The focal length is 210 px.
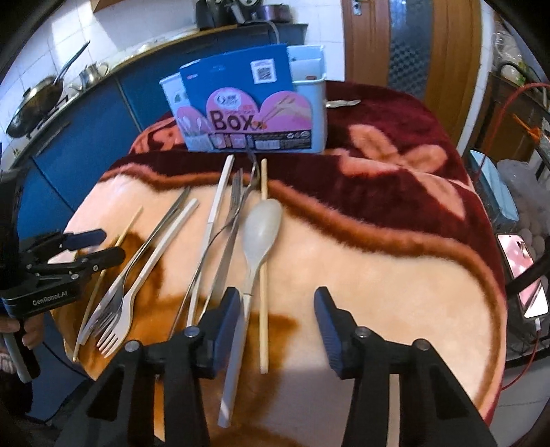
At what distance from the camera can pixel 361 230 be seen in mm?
150

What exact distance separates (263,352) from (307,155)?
185mm

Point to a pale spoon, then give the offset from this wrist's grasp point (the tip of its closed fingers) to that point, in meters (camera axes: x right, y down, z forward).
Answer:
(263,227), offset (-0.010, -0.044, 0.019)

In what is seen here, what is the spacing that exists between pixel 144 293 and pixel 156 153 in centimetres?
22.9

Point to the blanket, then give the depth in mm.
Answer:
(378, 275), 129 mm

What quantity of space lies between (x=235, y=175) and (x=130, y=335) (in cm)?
16.9

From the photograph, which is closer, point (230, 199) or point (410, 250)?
point (410, 250)

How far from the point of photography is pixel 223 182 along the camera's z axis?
0.190m

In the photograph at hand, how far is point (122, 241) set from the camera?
7.07 inches

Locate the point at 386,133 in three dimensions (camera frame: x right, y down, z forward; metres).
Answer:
(0.144, -0.137, 0.223)

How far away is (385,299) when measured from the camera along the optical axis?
0.119 metres

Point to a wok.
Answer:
(34, 107)

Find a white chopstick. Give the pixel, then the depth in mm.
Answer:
[218,198], 180 mm

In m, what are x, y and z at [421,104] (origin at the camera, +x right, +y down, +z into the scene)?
(0.293, -0.269, 0.281)

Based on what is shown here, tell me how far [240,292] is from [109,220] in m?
0.204

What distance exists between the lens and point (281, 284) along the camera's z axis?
0.445ft

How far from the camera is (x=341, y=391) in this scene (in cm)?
9.3

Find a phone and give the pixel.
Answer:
[520,269]

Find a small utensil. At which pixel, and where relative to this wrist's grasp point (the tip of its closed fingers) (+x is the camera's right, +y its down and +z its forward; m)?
[342,102], offset (0.107, -0.256, 0.147)

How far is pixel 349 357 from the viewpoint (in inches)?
2.66

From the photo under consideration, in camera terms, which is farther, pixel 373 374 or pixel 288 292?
pixel 288 292

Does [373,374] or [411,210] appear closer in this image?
[373,374]

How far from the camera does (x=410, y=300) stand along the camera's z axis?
0.378 ft
